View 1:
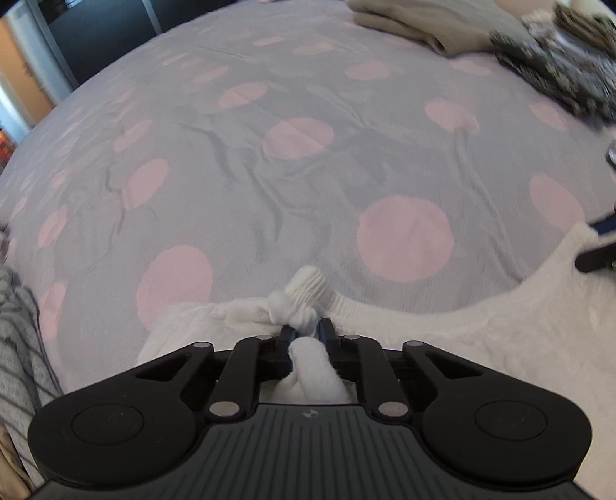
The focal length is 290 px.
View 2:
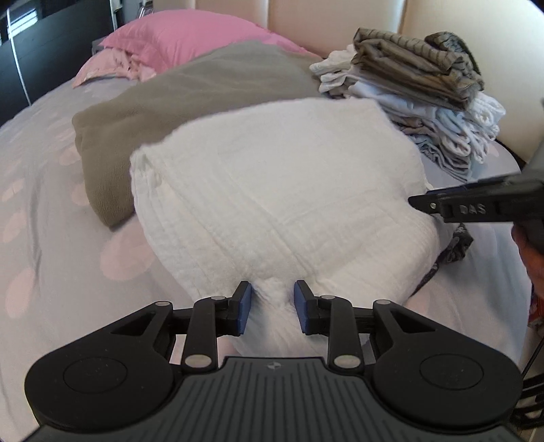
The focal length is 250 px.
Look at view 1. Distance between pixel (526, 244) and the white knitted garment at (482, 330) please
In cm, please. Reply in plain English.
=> Straight-line distance, pixel (526, 244) to the white knitted garment at (482, 330): 9.5 centimeters.
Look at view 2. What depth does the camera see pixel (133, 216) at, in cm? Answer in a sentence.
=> The range from the camera to pixel (133, 216) is 26.2 centimeters.
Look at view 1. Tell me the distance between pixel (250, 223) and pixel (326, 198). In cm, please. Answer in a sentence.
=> Between pixel (250, 223) and pixel (326, 198), the distance is 6.3 centimeters.
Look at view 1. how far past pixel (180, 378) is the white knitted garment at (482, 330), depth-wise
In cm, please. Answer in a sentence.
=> Along the optical axis, the white knitted garment at (482, 330) is offset behind pixel (180, 378) by 7.2 centimeters.
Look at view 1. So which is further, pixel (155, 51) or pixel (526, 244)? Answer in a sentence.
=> In terms of distance to the camera, between pixel (155, 51) and pixel (526, 244) the larger belongs to pixel (155, 51).
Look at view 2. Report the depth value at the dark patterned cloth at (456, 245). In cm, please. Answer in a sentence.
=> Relative to the camera, the dark patterned cloth at (456, 245) sits at a depth of 22.1 centimeters.
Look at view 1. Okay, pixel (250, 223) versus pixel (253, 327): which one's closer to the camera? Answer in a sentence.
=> Of pixel (250, 223) and pixel (253, 327), nearest the camera position is pixel (253, 327).
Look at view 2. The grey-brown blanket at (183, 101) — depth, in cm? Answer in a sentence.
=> The distance from the camera to the grey-brown blanket at (183, 101) is 31.5 centimeters.
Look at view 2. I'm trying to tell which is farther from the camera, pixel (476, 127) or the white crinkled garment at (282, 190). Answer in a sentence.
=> Between pixel (476, 127) and the white crinkled garment at (282, 190), the more distant from the lens is pixel (476, 127).
